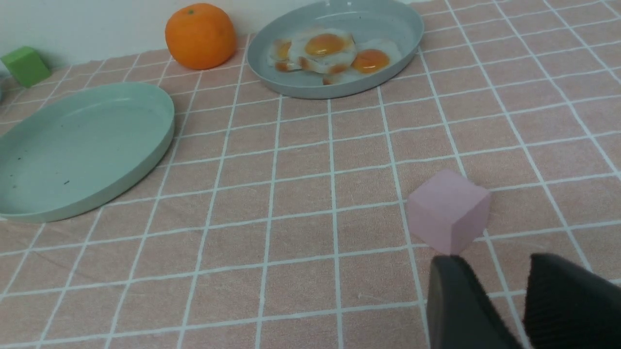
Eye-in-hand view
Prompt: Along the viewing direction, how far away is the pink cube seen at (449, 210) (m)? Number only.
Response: 0.254

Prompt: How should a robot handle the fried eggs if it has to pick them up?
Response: Gently, supporting them from below

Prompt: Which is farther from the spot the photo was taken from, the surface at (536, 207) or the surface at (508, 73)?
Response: surface at (508, 73)

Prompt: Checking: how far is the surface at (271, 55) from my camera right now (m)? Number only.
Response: 0.487

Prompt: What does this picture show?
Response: A robot gripper reaches over a brown tiled surface holding a pink cube, an orange fruit, a green block, an empty pale green plate and a grey plate with fried eggs.

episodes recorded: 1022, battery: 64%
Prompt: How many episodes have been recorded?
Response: 1022 episodes

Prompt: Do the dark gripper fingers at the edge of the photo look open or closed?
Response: The gripper looks slightly open, with a narrow gap between its fingers.

